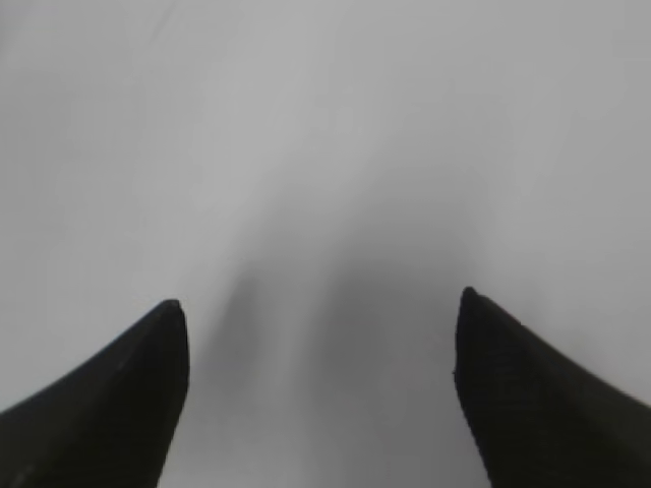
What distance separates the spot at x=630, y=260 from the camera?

19.0 cm from the camera.

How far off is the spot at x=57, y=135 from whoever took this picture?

I'd estimate 19.7 cm.

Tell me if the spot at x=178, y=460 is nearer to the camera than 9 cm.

nope

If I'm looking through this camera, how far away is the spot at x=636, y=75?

22.8 cm or so.

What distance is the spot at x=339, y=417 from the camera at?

It's roughly 16.1 cm from the lens.

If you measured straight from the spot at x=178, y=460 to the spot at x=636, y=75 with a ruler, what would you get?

Around 24.4 cm.

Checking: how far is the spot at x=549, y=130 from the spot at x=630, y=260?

Roughly 6.1 cm.

